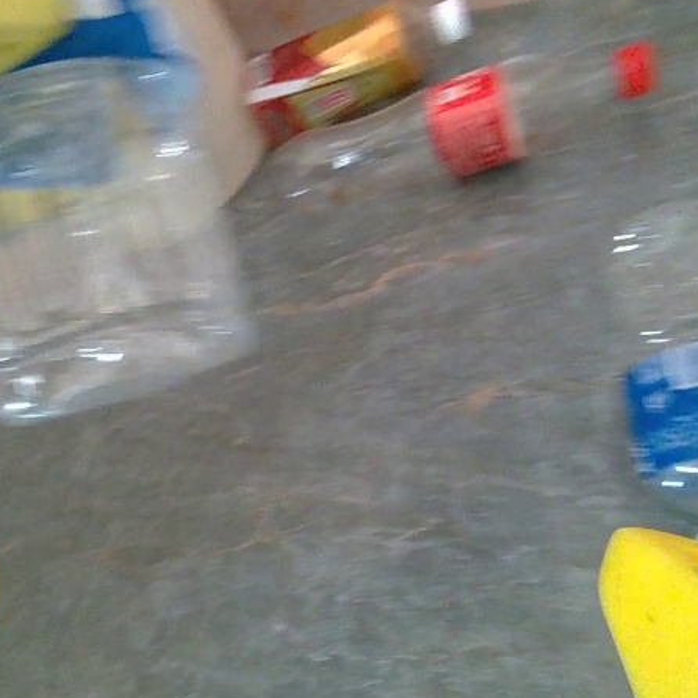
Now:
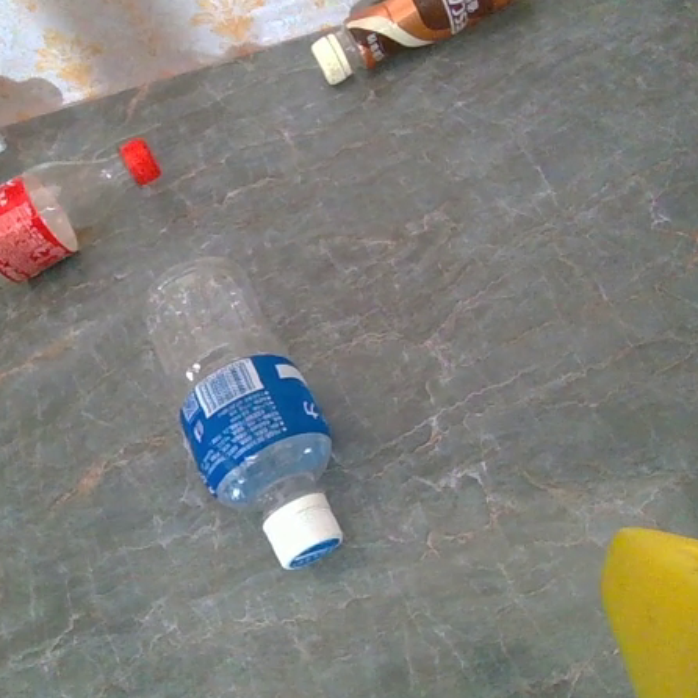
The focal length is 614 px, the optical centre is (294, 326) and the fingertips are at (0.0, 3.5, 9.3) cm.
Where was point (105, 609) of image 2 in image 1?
[466, 528]
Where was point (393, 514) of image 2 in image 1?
out of view
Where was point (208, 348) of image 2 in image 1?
[692, 311]
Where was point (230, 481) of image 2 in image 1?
[682, 471]
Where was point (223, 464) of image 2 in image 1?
[684, 448]
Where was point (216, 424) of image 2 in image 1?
[691, 401]
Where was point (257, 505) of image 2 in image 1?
out of view
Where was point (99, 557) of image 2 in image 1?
[471, 476]
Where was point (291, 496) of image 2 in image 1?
out of view
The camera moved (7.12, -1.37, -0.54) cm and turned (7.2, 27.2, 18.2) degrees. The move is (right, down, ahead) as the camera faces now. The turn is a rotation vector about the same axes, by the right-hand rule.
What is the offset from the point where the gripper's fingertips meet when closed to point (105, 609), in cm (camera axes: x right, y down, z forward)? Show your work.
In image 1: (466, 528)
Lens distortion: small
Corrected for the turn = (466, 528) rotated by (-7.2, -27.2, -18.2) degrees = (242, 588)
Shift in x = 242 - 105 = 137 px
Pixels from centre = 242 - 294 = -52 px
Depth = (focal length * move right - pixels from centre * move ahead) / shift = (614 * 7.12 - (-52) * (-0.54)) / 137 = (4371.68 - 28.08) / 137 = 4343.6 / 137 = 31.7 cm
Right of the camera ≈ -9.8 cm
Down from the camera ≈ 14.8 cm
Offset = (right, down, depth) - fingertips = (-9.8, 14.8, 31.7) - (0.0, 3.5, 9.3) = (-9.8, 11.3, 22.4) cm
Between the fingers? no
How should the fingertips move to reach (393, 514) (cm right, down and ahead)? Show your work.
In image 1: out of view, so can't triangulate
Estimated depth ≈ 29.5 cm
Right of the camera = (x - centre x) * depth / focal length = (393 - 294) * 29.5 / 614 = 4.8 cm
Down from the camera = (y - centre y) * depth / focal length = (514 - 326) * 29.5 / 614 = 9.0 cm
Offset = (right, down, depth) - fingertips = (4.8, 9.0, 29.5) - (0.0, 3.5, 9.3) = (4.8, 5.5, 20.2) cm
Between the fingers? no
